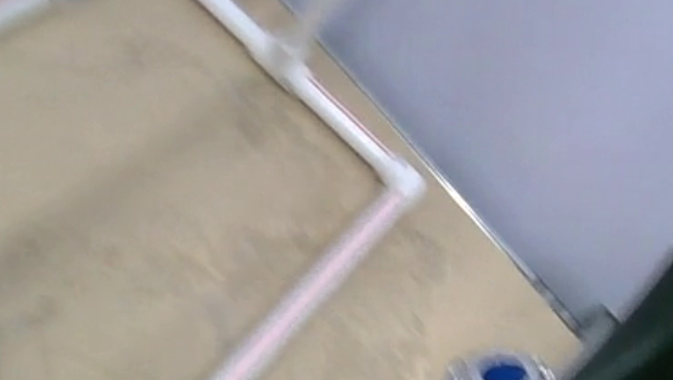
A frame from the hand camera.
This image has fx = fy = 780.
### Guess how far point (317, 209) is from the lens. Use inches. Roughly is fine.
About 31 inches from the camera.

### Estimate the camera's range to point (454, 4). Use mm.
It's roughly 866 millimetres from the lens.

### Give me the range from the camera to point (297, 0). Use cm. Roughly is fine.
Around 99 centimetres.

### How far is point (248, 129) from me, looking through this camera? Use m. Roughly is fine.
0.80 metres.

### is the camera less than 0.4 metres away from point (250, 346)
No.

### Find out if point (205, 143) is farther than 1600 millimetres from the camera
No.

